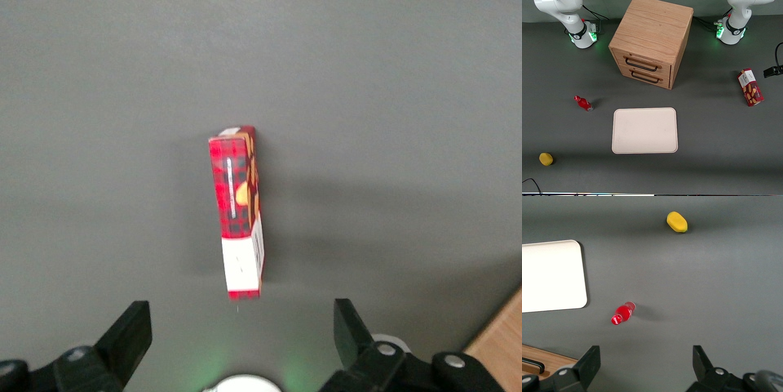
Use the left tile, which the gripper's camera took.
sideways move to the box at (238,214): Left: 16 millimetres.
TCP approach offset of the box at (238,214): 217 millimetres.
